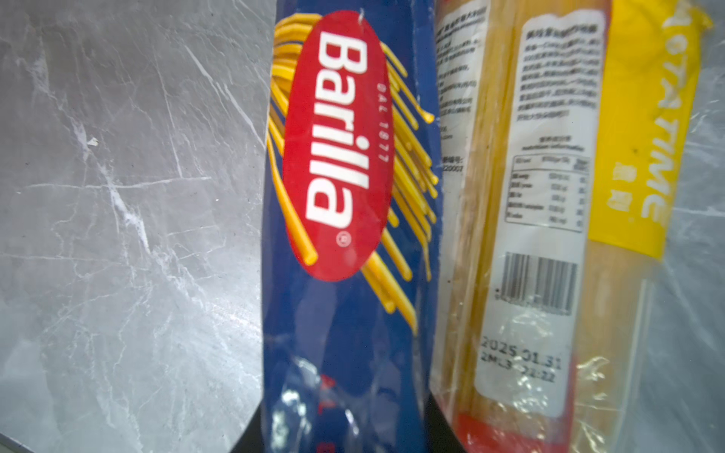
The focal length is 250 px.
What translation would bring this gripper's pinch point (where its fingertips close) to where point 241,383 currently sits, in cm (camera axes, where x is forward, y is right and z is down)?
(7.1, -7.1, 5.0)

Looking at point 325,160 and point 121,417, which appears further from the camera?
point 121,417

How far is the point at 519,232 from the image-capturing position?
111 millimetres

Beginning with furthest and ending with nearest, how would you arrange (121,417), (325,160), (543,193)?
(121,417), (543,193), (325,160)

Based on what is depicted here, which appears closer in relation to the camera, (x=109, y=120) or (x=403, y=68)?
(x=403, y=68)

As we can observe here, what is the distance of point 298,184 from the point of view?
2.61 inches

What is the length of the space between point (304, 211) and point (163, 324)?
171 millimetres

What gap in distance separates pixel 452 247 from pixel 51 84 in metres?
0.29

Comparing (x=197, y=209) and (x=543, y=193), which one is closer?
(x=543, y=193)

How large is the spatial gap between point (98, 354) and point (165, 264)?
73 mm

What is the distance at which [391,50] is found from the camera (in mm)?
82

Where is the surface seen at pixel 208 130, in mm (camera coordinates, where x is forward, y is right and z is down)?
(175, -100, -57)

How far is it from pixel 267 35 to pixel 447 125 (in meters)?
0.14

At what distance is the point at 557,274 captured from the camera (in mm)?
104

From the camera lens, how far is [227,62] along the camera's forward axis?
17.7 centimetres

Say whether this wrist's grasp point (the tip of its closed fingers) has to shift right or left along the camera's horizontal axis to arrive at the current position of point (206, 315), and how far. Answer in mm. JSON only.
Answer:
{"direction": "left", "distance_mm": 96}

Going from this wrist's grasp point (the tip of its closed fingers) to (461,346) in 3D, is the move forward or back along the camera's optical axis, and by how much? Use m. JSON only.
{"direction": "forward", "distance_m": 0.020}

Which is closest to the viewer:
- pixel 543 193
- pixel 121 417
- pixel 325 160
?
pixel 325 160

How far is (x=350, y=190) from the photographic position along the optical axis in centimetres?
6.4

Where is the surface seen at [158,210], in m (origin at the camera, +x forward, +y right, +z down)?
(0.175, -0.134, -0.005)

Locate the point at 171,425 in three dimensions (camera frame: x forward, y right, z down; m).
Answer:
(0.167, -0.118, 0.127)

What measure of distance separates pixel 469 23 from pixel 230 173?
16.6 centimetres

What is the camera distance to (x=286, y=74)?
0.08 m

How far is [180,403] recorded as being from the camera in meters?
0.17

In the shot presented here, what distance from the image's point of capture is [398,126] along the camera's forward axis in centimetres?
7.5

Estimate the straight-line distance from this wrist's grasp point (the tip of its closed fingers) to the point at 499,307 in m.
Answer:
0.07

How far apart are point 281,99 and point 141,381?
20.3cm
